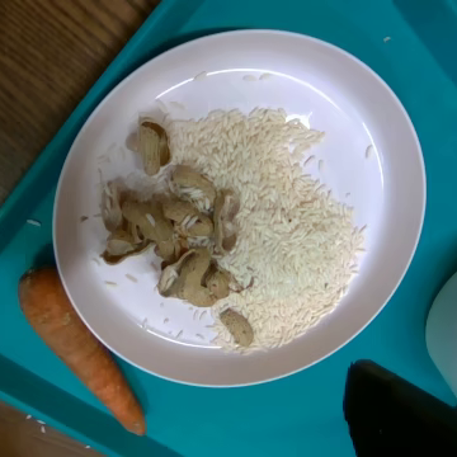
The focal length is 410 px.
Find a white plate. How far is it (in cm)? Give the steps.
Position in the image: (324, 86)
Endpoints: (104, 343), (373, 73)
Apparent size = √((373 − 104)² + (343 − 73)²) = 381 px
Actual size ≈ 18.2 cm
Depth = focal length × actual size ÷ apparent size = 410 × 18.2 ÷ 381 = 19.6 cm
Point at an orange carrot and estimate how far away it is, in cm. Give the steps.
Position in the image: (53, 317)
Endpoints: (67, 365), (100, 343)
Apparent size = √((100 − 67)² + (365 − 343)²) = 40 px
Actual size ≈ 2.0 cm
Depth = focal length × actual size ÷ apparent size = 410 × 2.0 ÷ 40 = 20.5 cm
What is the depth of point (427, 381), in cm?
28.2
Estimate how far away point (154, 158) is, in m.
0.192
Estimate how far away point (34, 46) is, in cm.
18.5
